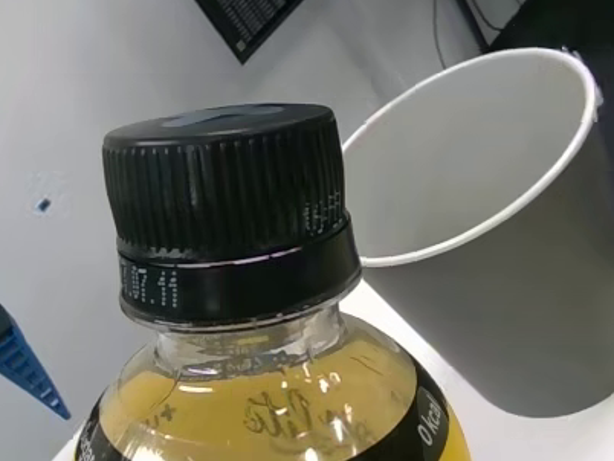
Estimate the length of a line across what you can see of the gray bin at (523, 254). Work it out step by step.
Actual size ≈ 28.8 cm
Opposite edges: (454, 66), (530, 417)
Size in pixels = √((530 − 454)² + (417 − 66)²) = 359 px
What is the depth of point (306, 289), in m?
0.09
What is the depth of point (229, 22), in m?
1.44
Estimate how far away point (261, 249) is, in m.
0.09
